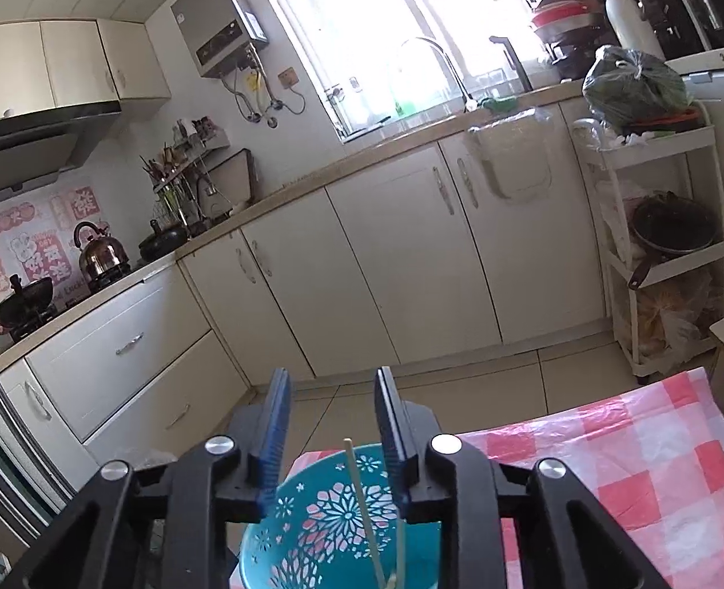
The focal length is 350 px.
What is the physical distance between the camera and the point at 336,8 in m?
1.229

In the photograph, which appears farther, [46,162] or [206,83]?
[206,83]

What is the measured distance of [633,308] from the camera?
660 mm

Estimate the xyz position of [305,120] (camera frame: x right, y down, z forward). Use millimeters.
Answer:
(-247, -799, 1461)

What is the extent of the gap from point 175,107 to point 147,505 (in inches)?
82.67

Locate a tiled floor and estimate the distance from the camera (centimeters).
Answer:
(481, 378), 109.1 centimeters

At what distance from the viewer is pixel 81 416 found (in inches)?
31.25

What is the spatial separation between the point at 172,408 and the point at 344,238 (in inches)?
34.87

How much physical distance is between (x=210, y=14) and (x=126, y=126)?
84.1cm

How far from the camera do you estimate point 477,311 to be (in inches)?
41.52

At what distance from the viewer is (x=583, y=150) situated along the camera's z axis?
0.687m

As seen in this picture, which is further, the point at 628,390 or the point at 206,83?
the point at 206,83

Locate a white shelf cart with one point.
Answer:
[660, 241]

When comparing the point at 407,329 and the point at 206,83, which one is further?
the point at 206,83

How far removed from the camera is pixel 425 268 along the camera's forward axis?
3.429ft

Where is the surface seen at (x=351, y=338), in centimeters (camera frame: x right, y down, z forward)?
(-3.7, 15.7, 124.7)

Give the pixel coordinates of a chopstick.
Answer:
(362, 505)

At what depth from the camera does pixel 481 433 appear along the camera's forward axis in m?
0.366

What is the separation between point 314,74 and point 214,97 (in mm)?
549

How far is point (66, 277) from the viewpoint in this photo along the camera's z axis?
1.230m

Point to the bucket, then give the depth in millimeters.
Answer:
(327,556), 202 millimeters
